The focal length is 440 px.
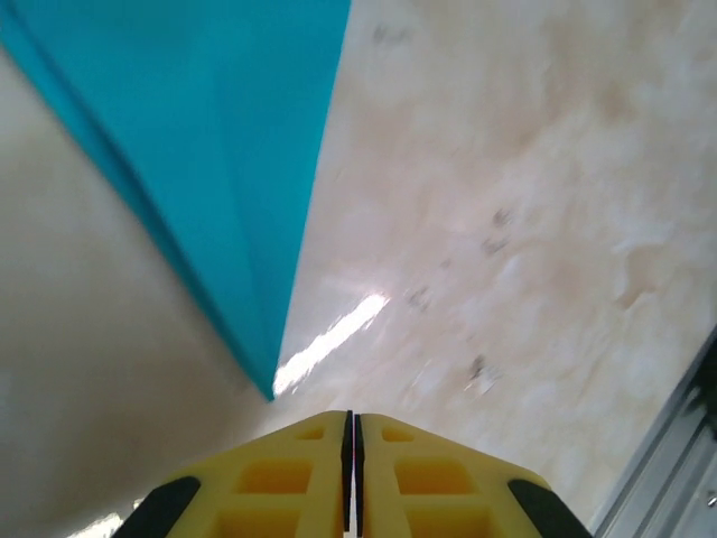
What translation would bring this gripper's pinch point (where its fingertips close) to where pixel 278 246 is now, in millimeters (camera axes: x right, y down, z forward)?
(-20, -41, 20)

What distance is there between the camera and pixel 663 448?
0.751 feet

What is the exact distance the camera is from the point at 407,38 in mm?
132

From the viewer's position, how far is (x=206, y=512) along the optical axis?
5.5 cm

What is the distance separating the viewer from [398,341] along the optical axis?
13.6 cm

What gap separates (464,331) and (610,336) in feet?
0.30

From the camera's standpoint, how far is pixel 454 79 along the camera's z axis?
142 mm

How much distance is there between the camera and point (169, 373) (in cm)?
10.2

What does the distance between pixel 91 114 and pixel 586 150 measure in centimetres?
17.7

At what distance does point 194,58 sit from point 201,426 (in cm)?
8.7

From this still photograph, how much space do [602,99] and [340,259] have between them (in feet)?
0.47

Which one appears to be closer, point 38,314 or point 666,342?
point 38,314

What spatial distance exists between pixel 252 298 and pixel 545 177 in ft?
0.40

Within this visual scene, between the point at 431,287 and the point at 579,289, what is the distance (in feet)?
0.27

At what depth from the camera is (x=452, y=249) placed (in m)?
0.14

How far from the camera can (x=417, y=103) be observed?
135mm

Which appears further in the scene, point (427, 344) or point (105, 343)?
point (427, 344)

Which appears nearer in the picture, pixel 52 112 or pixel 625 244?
pixel 52 112

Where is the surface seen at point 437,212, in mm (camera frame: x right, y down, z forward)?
(28, -19, 142)

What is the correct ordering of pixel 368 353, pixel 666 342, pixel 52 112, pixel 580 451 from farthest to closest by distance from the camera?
1. pixel 666 342
2. pixel 580 451
3. pixel 368 353
4. pixel 52 112

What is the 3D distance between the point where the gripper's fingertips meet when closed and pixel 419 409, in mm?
53

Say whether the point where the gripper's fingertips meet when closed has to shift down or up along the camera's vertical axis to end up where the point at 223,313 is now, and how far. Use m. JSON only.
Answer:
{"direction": "up", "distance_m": 0.024}

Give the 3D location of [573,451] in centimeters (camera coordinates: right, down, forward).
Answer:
(9.5, 7.6, 18.7)

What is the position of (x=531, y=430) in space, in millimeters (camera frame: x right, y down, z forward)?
(71, 62, 172)

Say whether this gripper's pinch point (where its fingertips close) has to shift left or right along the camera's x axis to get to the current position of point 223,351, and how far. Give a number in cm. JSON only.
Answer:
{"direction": "left", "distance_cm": 3.2}

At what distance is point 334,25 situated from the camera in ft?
0.39

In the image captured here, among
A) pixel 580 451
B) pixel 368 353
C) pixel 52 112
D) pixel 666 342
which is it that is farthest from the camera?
pixel 666 342
